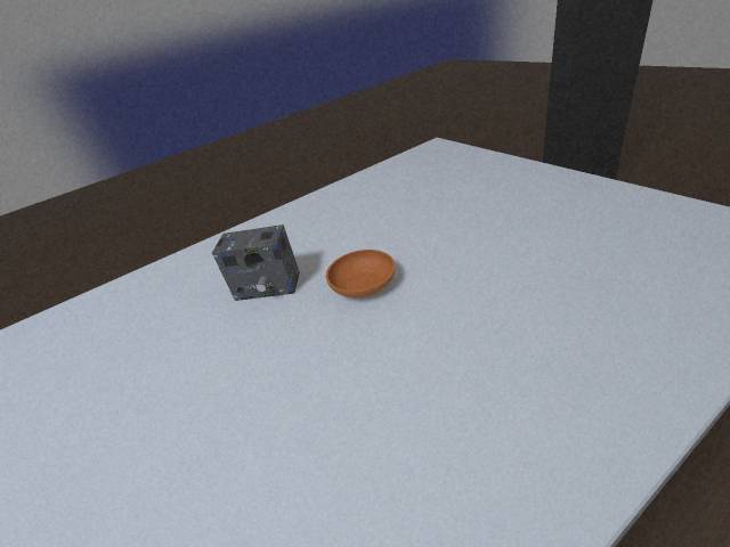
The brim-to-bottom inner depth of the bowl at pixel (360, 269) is 2.1 centimeters.
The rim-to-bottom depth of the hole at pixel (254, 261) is 1.4 centimeters.
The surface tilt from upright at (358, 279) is 89°.
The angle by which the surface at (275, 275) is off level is 90°.
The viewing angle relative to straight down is 54°.
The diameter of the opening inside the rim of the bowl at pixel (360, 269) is 8.1 centimeters.
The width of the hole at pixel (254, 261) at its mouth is 2.4 centimeters.
